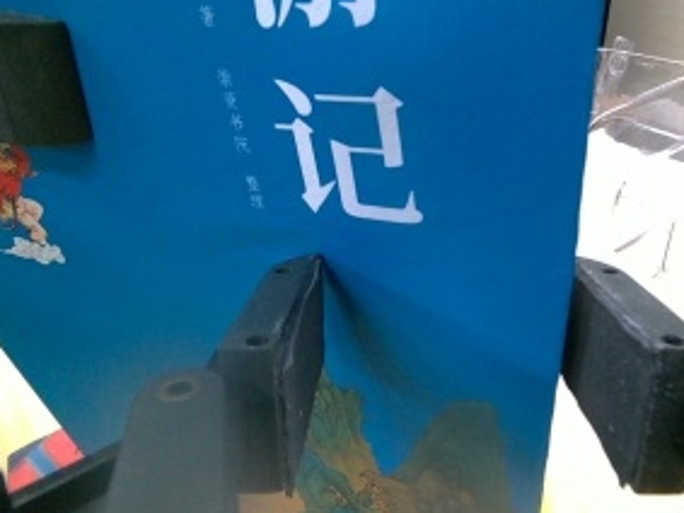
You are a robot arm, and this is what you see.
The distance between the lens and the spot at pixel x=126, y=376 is 7.4 inches.
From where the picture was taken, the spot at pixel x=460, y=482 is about 5.0 inches away.
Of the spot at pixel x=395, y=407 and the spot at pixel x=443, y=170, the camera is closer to the spot at pixel x=443, y=170.
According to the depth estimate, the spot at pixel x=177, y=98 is 3.8 inches from the camera.
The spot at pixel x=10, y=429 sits 13.9 inches from the camera.
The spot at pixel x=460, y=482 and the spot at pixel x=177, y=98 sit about 4.2 inches from each other.
